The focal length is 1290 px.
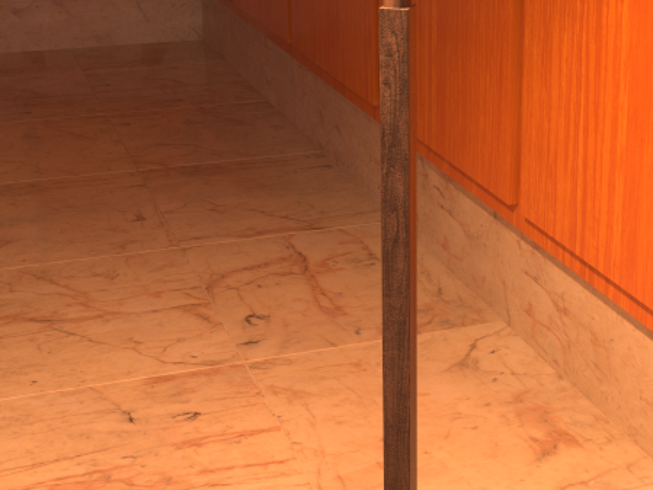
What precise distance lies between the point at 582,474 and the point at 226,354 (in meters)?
0.77

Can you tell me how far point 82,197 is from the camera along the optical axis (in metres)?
3.43

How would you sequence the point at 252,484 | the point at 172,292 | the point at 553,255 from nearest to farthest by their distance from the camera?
the point at 252,484
the point at 553,255
the point at 172,292

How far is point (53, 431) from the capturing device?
224 centimetres

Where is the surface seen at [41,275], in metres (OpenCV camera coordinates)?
(-0.62, 0.06, 2.91)

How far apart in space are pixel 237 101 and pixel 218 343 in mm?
1954

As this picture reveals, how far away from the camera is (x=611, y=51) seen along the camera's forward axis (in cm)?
192

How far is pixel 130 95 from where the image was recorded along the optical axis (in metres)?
4.48

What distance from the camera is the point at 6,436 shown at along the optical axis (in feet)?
7.31

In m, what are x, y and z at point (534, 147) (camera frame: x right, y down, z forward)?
(0.37, -0.17, 2.24)

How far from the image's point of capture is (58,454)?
2166 mm

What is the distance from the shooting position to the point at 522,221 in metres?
2.38

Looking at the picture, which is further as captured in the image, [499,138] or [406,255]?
[499,138]

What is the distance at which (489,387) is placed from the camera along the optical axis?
233 cm

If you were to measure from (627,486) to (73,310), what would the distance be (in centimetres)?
125

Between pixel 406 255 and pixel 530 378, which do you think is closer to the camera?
pixel 406 255

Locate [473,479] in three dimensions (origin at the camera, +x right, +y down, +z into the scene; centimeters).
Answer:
(23, 37, 204)

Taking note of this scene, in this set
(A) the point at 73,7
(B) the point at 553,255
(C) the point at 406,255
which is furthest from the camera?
(A) the point at 73,7

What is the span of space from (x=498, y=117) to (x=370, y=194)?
104 centimetres

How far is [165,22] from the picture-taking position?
5316 mm

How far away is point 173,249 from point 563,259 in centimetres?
112

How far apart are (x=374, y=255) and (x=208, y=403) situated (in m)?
0.78

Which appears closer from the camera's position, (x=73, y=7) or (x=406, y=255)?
(x=406, y=255)
